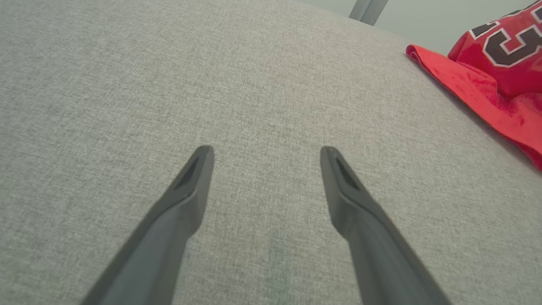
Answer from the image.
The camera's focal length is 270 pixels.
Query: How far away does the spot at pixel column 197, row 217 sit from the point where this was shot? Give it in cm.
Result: 8.5 cm
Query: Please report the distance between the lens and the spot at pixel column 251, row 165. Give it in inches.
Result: 6.4 in
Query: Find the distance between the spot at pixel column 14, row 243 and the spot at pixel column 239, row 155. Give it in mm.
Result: 116 mm
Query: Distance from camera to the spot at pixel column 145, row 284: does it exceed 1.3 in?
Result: yes
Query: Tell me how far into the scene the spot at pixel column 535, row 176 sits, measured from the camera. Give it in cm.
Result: 23.5 cm
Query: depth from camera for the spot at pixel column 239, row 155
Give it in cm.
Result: 16.5 cm
